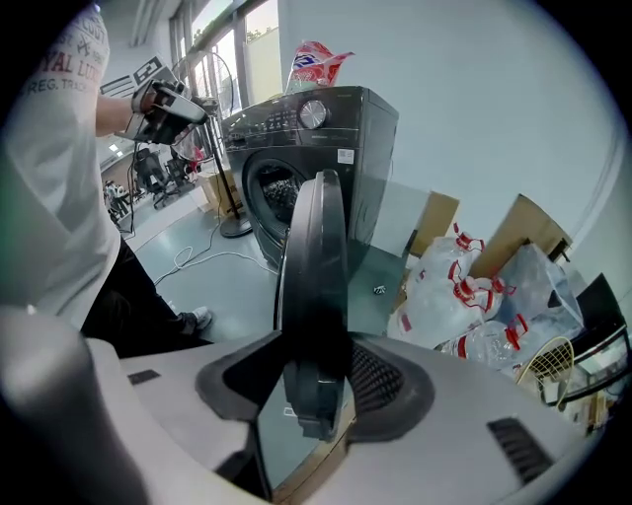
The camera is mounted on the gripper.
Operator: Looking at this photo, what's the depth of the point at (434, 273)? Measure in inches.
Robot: roughly 24.8 inches
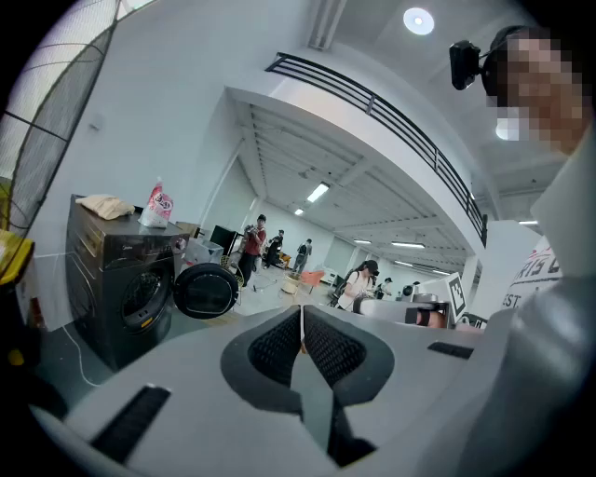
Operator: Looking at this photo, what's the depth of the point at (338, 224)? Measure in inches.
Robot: roughly 206.0 inches
